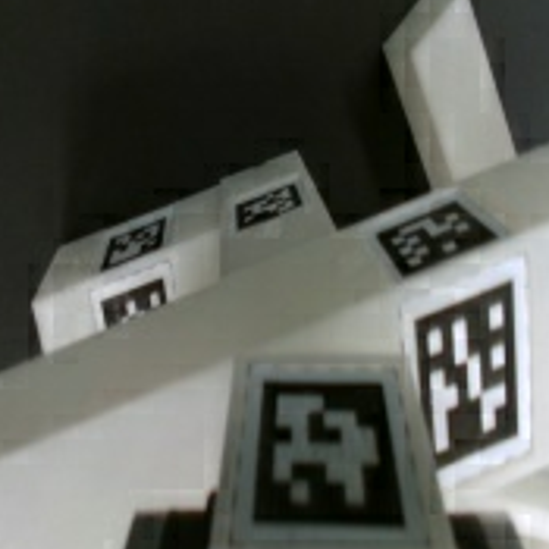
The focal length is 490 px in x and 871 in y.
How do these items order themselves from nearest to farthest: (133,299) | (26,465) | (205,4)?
(26,465)
(133,299)
(205,4)

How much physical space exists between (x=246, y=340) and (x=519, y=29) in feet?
0.48

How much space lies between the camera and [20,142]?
0.591 ft

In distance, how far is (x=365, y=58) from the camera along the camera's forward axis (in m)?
0.19

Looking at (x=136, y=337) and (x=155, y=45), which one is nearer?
(x=136, y=337)

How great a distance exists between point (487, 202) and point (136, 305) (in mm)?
104

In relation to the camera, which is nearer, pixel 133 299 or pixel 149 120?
pixel 133 299

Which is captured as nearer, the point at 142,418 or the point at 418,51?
the point at 142,418

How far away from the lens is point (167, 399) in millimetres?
102

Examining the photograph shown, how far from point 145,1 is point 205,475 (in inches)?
4.33

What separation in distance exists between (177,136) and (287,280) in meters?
0.09

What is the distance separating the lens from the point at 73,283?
0.15 m

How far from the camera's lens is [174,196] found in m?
0.19

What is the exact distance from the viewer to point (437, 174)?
0.18m

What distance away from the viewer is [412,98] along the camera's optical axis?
17.4cm

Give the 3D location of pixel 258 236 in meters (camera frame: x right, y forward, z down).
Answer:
(-0.004, 0.133, -0.006)

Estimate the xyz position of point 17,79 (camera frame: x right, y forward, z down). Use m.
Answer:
(-0.090, 0.177, -0.038)

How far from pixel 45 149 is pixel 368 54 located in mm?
120

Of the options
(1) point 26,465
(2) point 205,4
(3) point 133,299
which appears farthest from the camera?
(2) point 205,4

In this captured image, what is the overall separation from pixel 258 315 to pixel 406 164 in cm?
10.7

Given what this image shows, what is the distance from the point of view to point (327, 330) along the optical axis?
0.332 ft

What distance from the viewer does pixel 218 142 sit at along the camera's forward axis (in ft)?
0.61

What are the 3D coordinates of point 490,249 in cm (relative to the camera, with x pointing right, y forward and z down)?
(4.5, 10.2, -0.3)
